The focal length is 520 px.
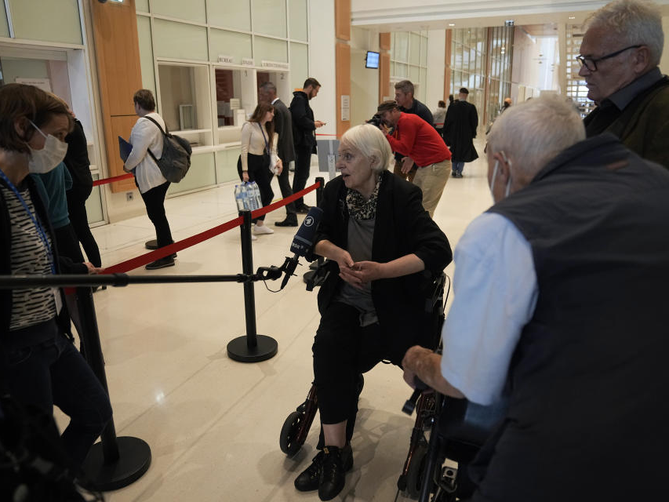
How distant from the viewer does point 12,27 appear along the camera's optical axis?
585 cm

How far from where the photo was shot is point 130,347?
3.66 meters

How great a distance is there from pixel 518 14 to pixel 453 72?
1129 centimetres

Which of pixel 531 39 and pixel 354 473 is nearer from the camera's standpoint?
pixel 354 473

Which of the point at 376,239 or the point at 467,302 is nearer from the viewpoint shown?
the point at 467,302

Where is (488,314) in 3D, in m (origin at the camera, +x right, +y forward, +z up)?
(0.32, 1.08, -0.13)

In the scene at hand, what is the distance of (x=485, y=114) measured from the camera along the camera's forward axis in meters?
29.2

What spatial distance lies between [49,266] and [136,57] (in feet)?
21.6

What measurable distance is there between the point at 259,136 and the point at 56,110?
14.8ft

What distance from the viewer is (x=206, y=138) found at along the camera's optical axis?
9814mm

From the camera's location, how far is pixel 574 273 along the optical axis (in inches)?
38.6

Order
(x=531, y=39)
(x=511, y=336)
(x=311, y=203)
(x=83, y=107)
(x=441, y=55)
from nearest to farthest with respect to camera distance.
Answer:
(x=511, y=336) < (x=83, y=107) < (x=311, y=203) < (x=441, y=55) < (x=531, y=39)

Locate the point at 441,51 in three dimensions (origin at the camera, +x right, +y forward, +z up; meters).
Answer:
(4.23, 20.70, 7.92)

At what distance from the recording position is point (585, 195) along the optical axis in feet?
3.32

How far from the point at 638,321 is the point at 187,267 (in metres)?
4.89

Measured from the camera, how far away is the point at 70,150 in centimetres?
429

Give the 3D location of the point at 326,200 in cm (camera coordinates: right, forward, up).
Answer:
(-4, 256, 25)

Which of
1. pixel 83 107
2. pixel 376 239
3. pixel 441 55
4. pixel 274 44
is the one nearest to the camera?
pixel 376 239

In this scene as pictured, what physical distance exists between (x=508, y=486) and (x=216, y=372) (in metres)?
2.51

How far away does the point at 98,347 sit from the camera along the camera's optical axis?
2.28 metres

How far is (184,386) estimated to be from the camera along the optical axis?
3.16 metres

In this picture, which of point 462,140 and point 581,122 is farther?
point 462,140

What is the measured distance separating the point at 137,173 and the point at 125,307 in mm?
1420
